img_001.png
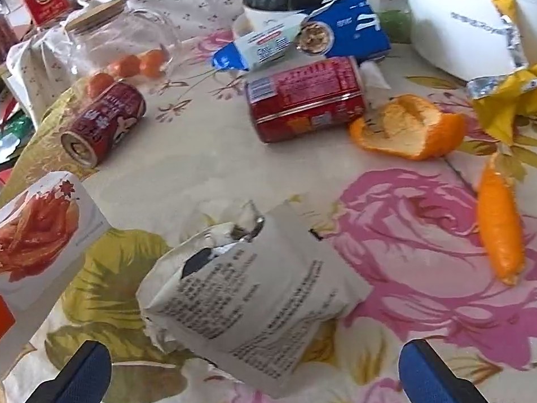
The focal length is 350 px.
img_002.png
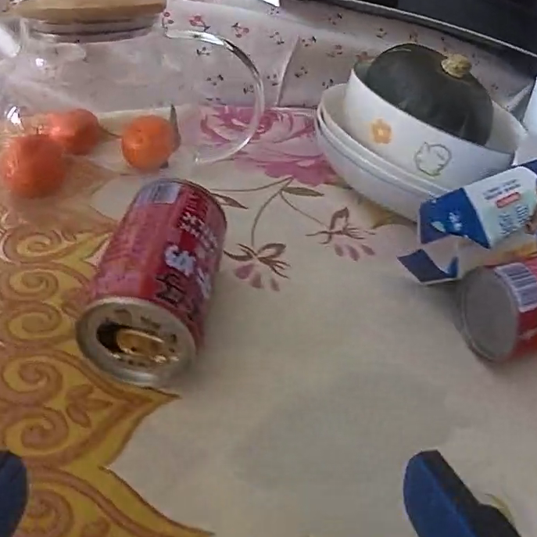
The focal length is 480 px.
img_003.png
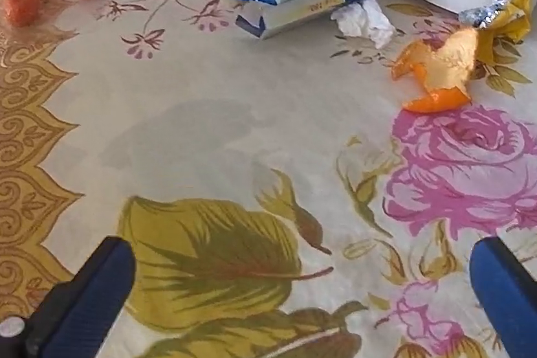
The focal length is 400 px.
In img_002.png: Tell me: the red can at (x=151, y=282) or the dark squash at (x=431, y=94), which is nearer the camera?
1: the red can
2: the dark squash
1

